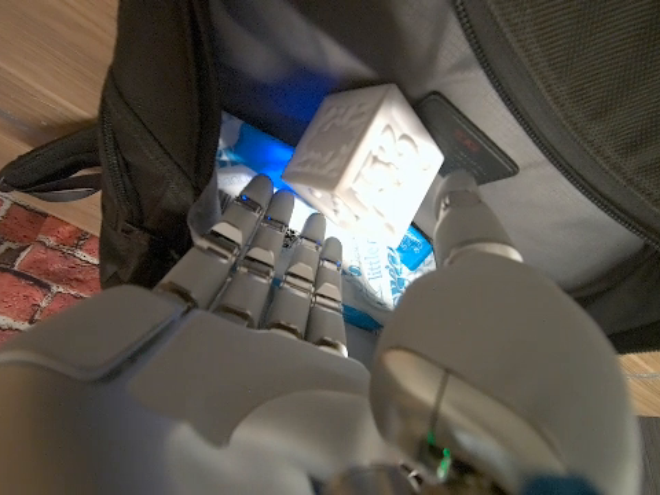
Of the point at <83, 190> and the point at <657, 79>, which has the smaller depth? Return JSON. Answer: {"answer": "point at <657, 79>"}
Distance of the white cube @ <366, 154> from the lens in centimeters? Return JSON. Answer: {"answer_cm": 13.5}
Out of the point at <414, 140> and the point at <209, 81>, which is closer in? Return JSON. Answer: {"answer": "point at <209, 81>"}
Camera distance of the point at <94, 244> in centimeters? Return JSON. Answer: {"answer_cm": 56.4}
